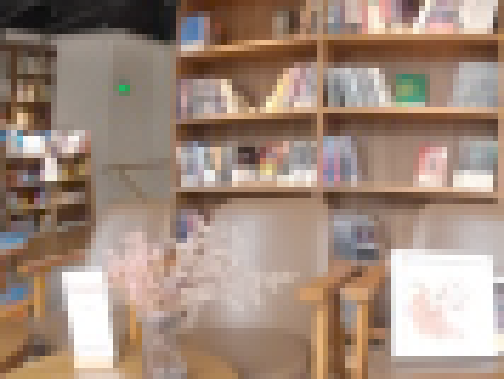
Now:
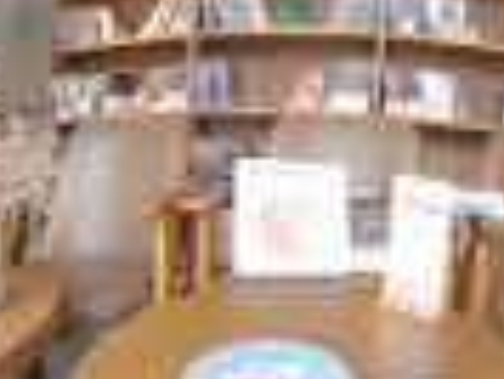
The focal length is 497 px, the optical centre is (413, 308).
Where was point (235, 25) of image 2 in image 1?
[359, 103]
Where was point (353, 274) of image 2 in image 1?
[500, 356]
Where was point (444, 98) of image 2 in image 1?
out of view
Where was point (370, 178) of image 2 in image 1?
out of view
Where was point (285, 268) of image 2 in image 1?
[438, 350]
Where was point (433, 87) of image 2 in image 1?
out of view
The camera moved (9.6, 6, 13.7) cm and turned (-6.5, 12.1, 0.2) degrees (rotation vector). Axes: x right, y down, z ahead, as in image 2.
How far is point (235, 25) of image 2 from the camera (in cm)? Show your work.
Same point in image 1: (359, 103)
Lens distortion: too large to triangulate
Depth ≈ 186.3 cm
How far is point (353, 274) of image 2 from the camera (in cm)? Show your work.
Same point in image 1: (500, 356)
Lens distortion: small
Without the rotation = (500, 356) rotated by (6.5, -12.1, -0.2) degrees = (394, 299)
Parallax in x = 394 - 353 = 41 px
Pixels from centre = 394 - 413 = -19 px
Depth = (focal length × move right - pixels from centre × move ahead) / parallax = (497 × 9.6 - (-19) × 13.7) / 41 = (4771.2 - (-260.3)) / 41 = 5031.5 / 41 = 122.7 cm
